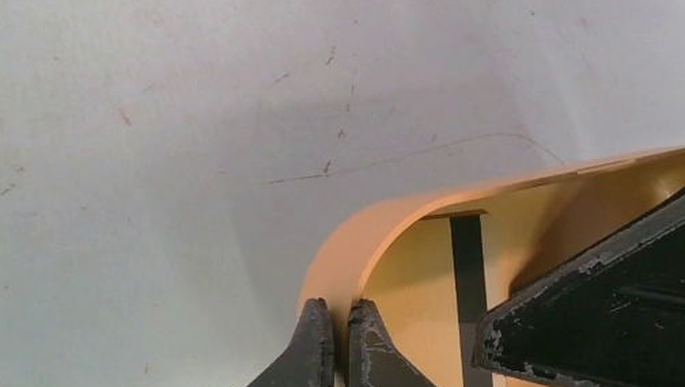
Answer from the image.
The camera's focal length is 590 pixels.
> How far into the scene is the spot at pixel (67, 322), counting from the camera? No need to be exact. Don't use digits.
two hundred nine millimetres
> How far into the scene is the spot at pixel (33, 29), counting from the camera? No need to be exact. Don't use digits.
two hundred forty-nine millimetres
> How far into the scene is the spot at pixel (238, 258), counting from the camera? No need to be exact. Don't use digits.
two hundred thirty-eight millimetres
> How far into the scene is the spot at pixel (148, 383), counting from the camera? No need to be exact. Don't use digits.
two hundred nine millimetres
